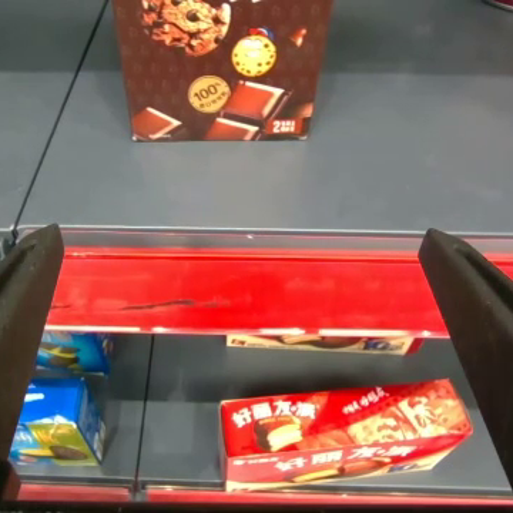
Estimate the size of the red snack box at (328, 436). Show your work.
True size ≈ 25.0 cm
Endpoints: (222, 447), (469, 423)
Size in pixels = √((469 − 222)² + (447 − 423)²) = 248 px
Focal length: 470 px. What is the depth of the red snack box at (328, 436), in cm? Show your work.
Depth = focal length × true size ÷ size in pixels = 470 × 25.0 ÷ 248 = 47.4 cm
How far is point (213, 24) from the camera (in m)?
0.252
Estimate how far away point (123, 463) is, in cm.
54.9
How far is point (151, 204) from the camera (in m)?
0.277
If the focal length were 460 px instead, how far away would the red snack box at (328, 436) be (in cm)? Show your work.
Depth = focal length × true size ÷ size in pixels = 460 × 25.0 ÷ 248 = 46.4 cm
